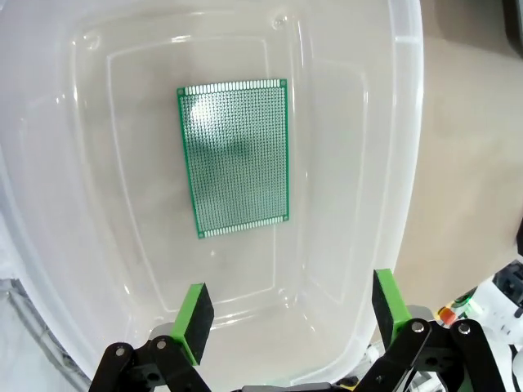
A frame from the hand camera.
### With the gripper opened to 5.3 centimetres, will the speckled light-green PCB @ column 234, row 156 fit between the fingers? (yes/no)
no

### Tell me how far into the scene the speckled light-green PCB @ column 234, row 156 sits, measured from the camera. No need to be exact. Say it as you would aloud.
twenty-three centimetres

